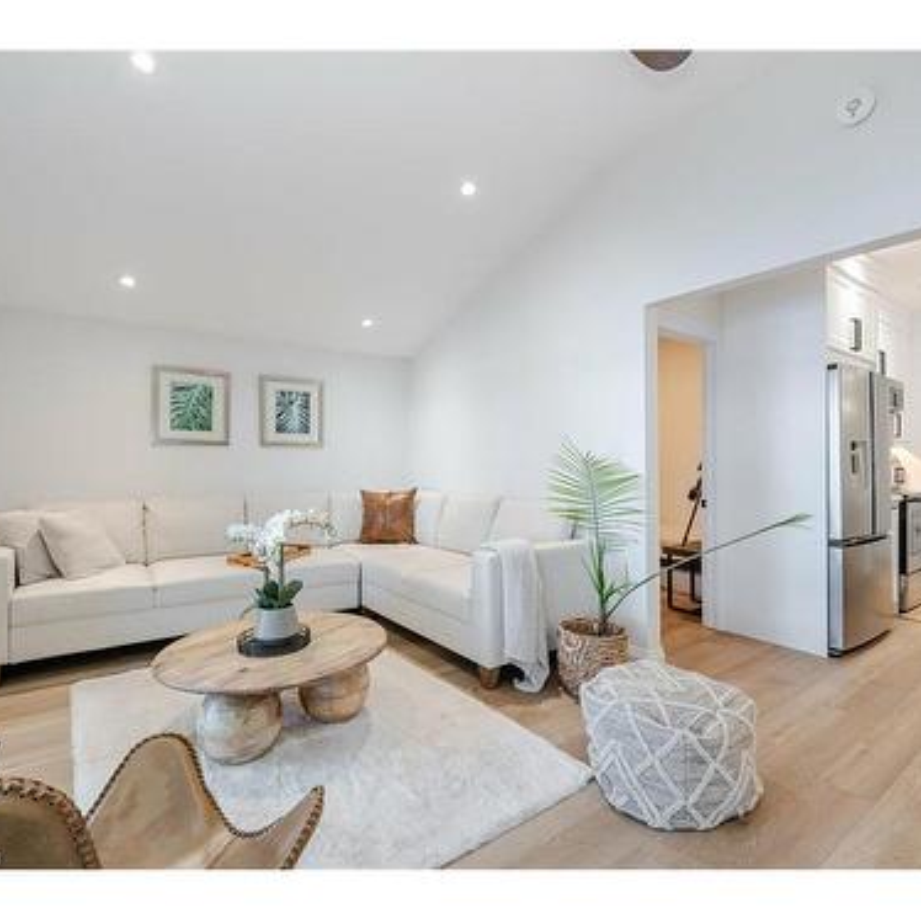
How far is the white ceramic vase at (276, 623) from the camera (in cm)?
214.6
